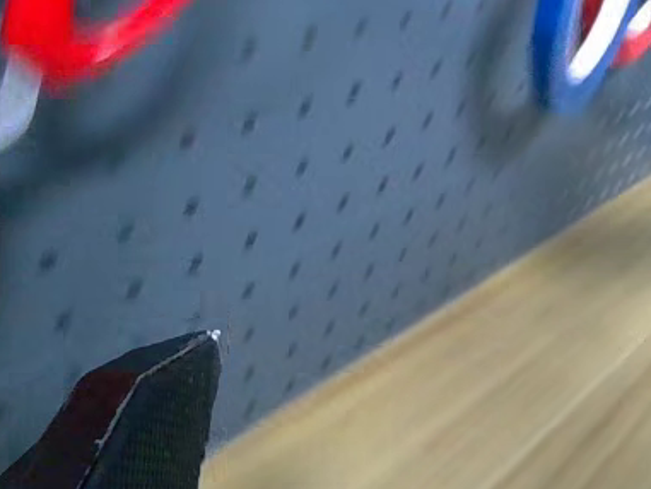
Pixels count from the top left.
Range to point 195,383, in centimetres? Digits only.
9.4
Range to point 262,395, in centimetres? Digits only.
31.5
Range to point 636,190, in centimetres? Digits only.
53.2
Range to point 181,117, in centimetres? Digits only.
21.3
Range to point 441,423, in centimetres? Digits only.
32.6
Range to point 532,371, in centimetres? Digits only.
35.6
